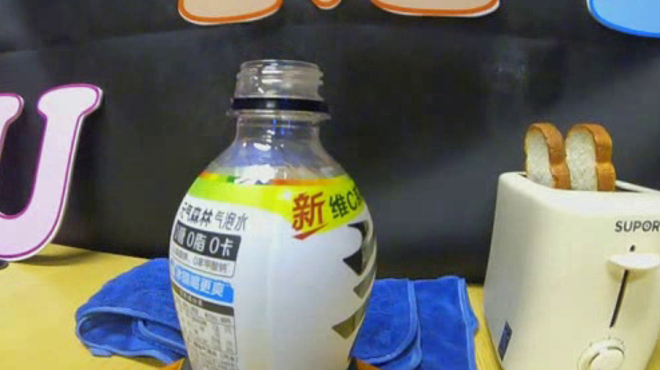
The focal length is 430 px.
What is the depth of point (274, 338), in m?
0.10
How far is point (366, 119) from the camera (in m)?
0.47
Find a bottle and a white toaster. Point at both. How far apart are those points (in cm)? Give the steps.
Bottle: pixel (275, 226), depth: about 9.4 cm
White toaster: pixel (584, 263), depth: about 21.0 cm
Difference across the image: about 19.8 cm
Depth difference = 21.0 - 9.4 = 11.6 cm
Straight-line distance = sqrt(difference across the image^2 + depth difference^2) = sqrt(19.8^2 + 11.6^2) = 22.9 cm
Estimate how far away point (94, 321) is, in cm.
33.5
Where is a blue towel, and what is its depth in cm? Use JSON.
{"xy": [417, 323], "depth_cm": 33.6}
